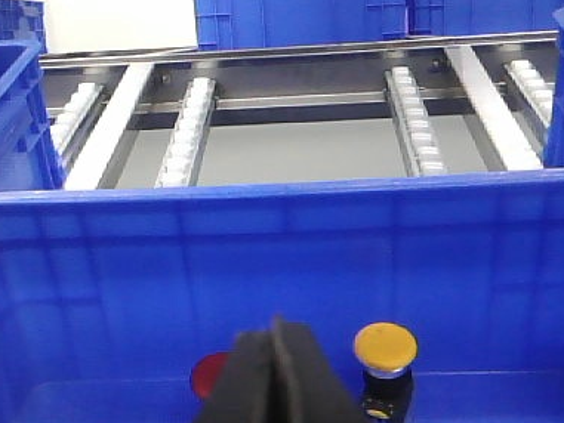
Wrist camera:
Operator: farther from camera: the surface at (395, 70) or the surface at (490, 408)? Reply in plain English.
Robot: The surface at (395, 70) is further away.
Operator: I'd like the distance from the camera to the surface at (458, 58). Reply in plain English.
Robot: Close to 1.024 meters.
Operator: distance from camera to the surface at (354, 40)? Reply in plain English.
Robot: The depth is 1.411 meters.
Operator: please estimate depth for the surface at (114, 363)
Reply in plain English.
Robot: Maybe 0.530 meters.
